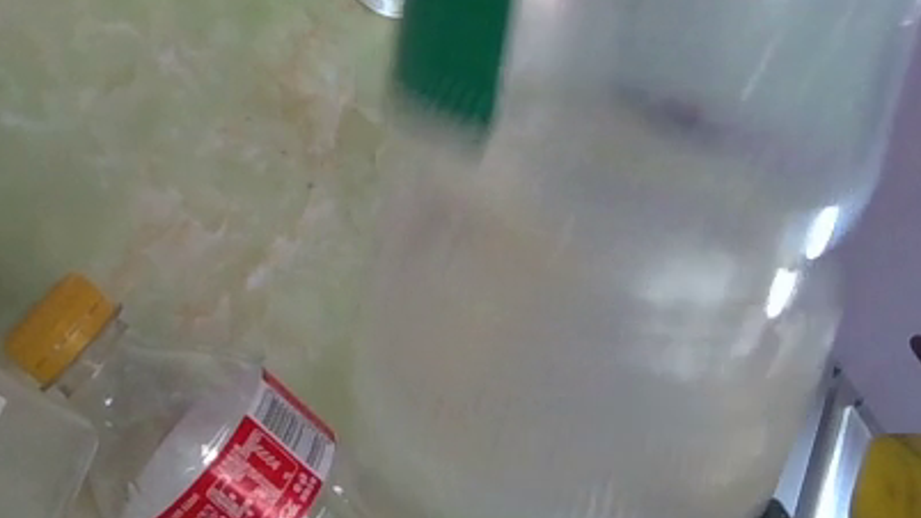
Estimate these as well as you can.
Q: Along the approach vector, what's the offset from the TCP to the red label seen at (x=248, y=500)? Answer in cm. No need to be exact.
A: 10 cm.
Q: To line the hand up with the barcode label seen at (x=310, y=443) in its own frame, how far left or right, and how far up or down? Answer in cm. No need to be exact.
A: 3 cm to the left, then 13 cm down.
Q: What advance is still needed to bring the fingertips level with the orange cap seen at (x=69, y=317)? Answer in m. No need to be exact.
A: 0.13 m.
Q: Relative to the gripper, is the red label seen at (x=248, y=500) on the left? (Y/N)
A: Y.
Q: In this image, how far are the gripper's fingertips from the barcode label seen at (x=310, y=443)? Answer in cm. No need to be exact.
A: 18 cm.
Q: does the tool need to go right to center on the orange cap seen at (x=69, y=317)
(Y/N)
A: N.
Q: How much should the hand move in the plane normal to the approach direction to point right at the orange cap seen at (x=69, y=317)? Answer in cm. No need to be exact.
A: 9 cm to the left, then 9 cm down.
